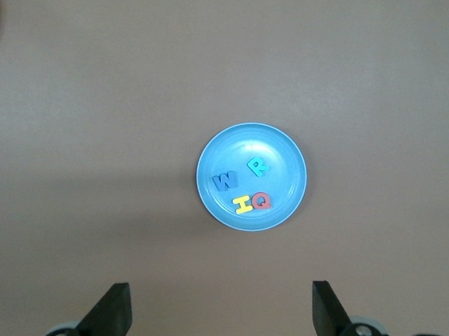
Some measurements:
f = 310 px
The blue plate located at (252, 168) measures 196 mm across.
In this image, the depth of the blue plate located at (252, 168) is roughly 569 mm.
